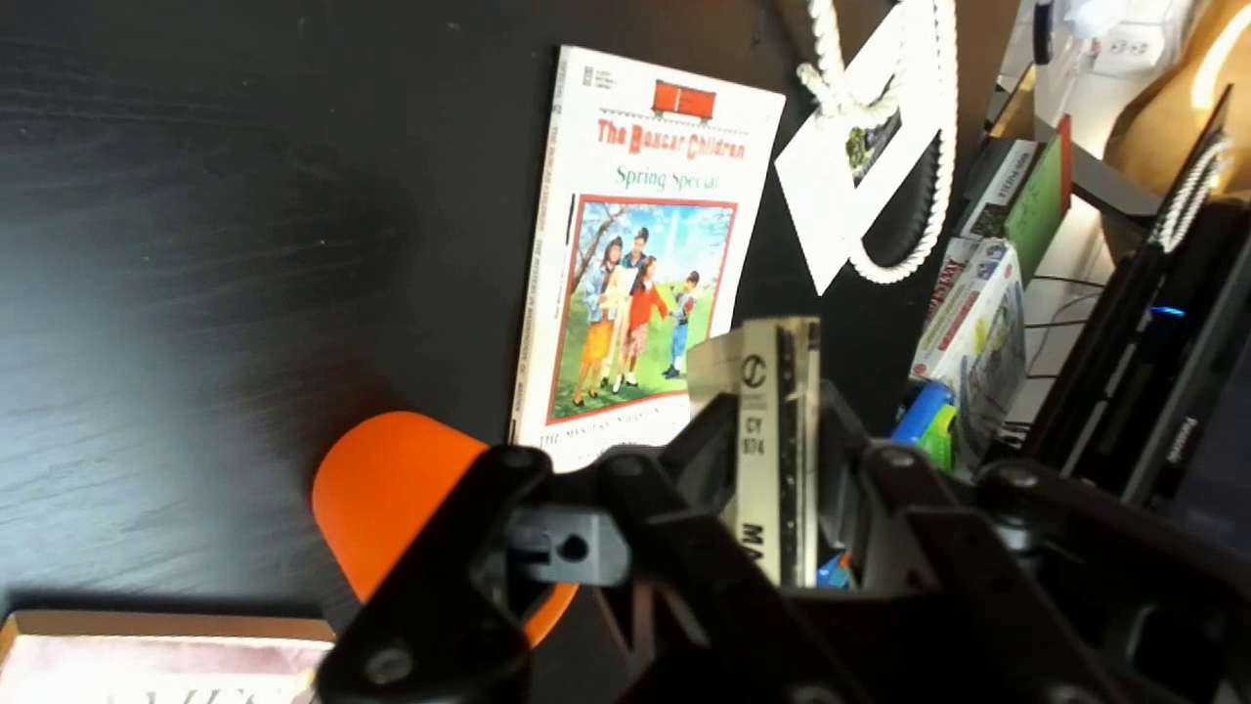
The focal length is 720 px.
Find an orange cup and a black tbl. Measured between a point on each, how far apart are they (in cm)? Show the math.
Orange cup: pixel (395, 490), depth ≈ 23.9 cm
Black tbl: pixel (195, 292), depth ≈ 21.9 cm
Difference in the image plane ≈ 8.4 cm
Depth difference = 23.9 − 21.9 = 2.0 cm
Distance = √(difference in the image plane² + depth difference²) = √(8.4² + 2.0²) = 8.6 cm
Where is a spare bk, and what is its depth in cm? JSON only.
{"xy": [167, 674], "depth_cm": 23.9}
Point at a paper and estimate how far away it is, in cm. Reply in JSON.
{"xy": [816, 196], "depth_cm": 45.2}
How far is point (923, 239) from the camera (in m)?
0.584
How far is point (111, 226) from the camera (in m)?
0.197
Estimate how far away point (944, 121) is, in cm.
52.8
